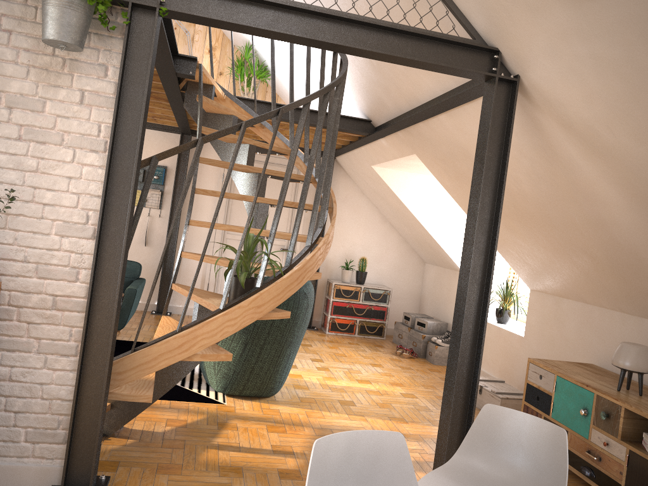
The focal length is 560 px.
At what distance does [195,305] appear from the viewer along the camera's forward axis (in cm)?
349

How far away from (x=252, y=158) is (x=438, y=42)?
192 cm

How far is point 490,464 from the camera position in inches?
78.7

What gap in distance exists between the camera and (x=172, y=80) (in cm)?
419

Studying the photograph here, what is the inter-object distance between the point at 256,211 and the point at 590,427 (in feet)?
8.72

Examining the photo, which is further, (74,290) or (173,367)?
(173,367)

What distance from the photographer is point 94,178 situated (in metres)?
2.72

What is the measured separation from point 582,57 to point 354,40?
110cm

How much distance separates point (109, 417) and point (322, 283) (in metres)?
4.63

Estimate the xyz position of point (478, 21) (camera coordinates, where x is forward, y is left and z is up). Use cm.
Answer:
(298, -82, 105)

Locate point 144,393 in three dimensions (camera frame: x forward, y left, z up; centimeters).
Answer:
(294, 94, -91)

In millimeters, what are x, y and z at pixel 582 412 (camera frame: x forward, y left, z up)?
(3589, -1655, -1236)

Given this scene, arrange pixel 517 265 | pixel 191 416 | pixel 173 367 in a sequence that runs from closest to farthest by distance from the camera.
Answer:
pixel 173 367 → pixel 191 416 → pixel 517 265

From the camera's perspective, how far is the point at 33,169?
267 centimetres

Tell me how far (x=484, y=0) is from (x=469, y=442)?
6.84 feet

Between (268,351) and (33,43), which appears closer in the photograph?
(33,43)

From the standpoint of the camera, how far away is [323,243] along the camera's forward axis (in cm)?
361

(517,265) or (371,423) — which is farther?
(517,265)

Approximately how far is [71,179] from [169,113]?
355cm

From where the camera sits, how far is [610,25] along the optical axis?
2.32 meters

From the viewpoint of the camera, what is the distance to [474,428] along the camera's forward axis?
205 centimetres

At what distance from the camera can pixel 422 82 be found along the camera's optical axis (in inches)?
158

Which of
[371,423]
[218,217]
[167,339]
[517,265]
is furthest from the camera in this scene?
[218,217]
